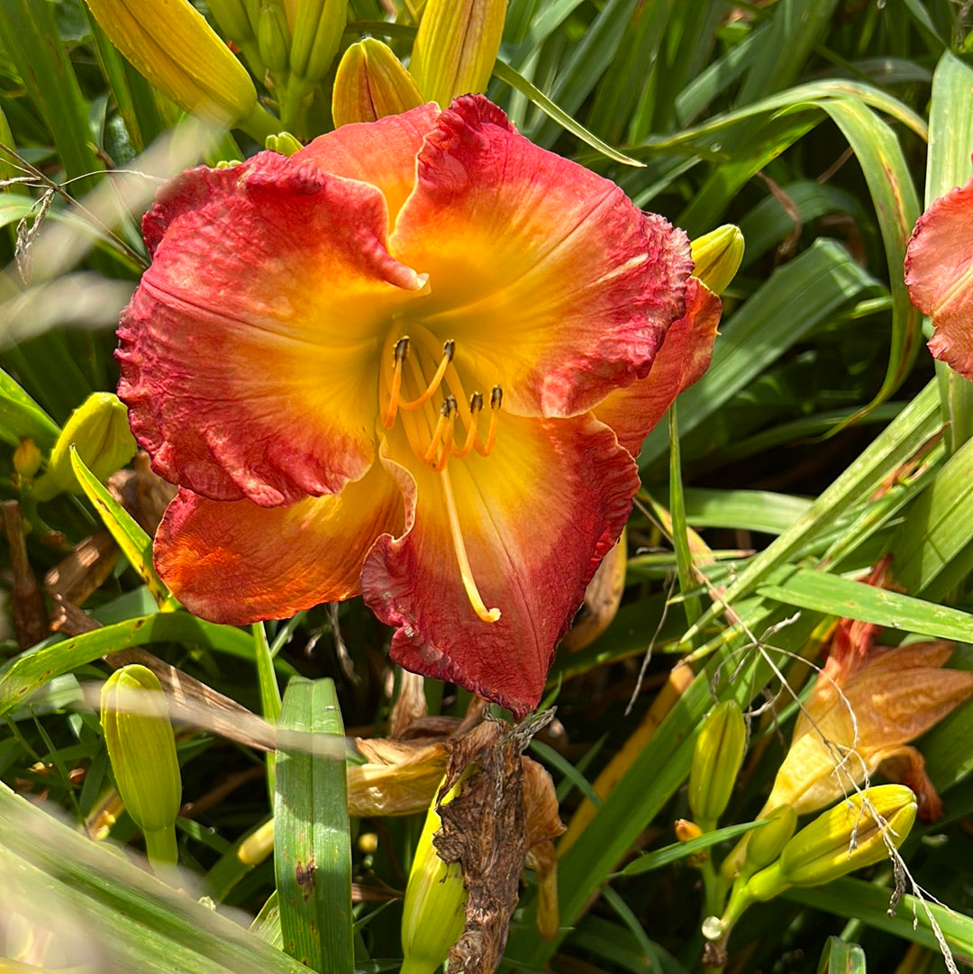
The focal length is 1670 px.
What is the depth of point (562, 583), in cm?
39.5
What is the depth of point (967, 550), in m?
0.443
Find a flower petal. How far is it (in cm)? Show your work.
Pixel: (260, 330)
Endpoints: (237, 496), (284, 158)
Size in the image = √((284 − 237)² + (496 − 158)²) = 341 px
True size ≈ 7.4 cm
Depth = focal length × true size ÷ size in the image = 1670 × 7.4 ÷ 341 = 36.2 cm
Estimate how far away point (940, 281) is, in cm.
41.2
